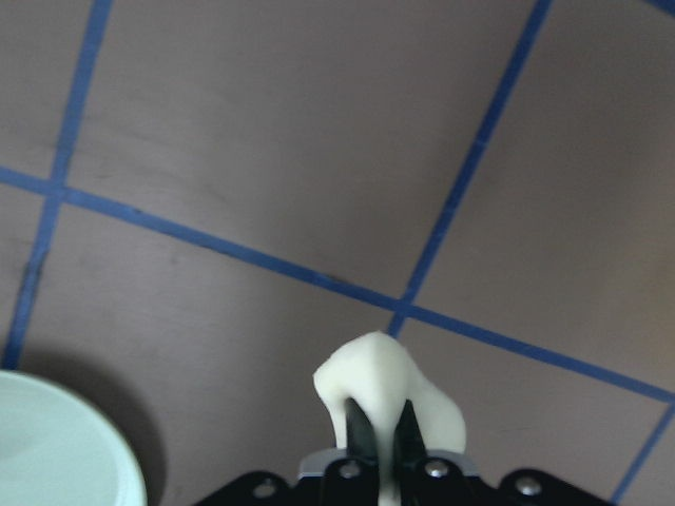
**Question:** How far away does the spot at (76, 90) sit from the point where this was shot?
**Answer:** ~11.4 inches.

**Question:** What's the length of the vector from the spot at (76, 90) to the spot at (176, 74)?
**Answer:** ~2.4 inches.

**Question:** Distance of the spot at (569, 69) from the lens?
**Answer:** ~12.2 inches.

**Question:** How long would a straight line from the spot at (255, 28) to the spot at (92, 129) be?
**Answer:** ~4.6 inches.

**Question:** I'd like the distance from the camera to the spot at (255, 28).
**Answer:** ~11.4 inches.

